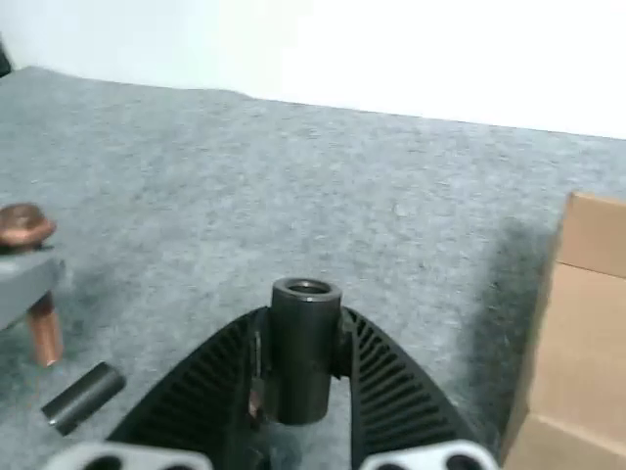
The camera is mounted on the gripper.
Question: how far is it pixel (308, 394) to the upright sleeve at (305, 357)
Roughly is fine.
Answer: 1 centimetre

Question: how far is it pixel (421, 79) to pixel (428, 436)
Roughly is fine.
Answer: 39 centimetres

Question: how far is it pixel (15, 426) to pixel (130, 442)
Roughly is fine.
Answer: 19 centimetres

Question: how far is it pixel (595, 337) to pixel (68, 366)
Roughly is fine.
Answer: 28 centimetres

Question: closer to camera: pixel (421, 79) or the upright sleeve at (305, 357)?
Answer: The upright sleeve at (305, 357)

